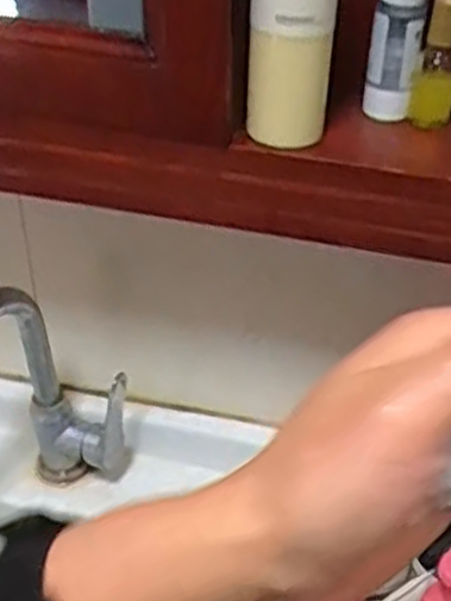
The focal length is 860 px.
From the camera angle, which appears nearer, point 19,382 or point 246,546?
point 246,546

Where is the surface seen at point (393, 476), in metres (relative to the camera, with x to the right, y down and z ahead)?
(0.045, 0.047, 0.222)

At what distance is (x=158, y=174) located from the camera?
597 mm

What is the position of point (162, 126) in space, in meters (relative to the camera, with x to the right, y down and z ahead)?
(-0.039, -0.107, 0.580)

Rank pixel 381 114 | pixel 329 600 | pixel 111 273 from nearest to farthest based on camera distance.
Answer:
pixel 329 600 → pixel 381 114 → pixel 111 273

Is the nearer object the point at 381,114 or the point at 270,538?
the point at 270,538

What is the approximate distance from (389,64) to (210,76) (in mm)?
130

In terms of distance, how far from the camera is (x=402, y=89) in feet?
2.05

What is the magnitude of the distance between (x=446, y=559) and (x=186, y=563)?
417 mm

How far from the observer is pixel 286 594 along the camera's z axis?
0.805 feet

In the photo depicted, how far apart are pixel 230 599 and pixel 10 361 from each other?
0.70 metres

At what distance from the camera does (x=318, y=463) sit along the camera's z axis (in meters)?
0.23

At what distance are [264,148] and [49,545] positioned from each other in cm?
37.3

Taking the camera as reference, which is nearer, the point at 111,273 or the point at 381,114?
the point at 381,114

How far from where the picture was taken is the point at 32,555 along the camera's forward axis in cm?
26.6

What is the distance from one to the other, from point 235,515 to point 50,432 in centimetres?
61.0

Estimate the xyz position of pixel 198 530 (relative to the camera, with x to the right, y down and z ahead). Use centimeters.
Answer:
(-0.8, 6.8, 24.7)

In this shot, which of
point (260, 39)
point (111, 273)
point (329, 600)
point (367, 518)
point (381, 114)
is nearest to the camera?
point (367, 518)

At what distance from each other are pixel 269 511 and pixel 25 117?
40.5 centimetres

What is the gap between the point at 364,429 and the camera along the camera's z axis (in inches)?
8.85

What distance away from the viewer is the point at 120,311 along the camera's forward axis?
927 millimetres

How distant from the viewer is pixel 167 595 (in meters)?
0.25

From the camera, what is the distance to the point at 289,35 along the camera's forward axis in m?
0.55
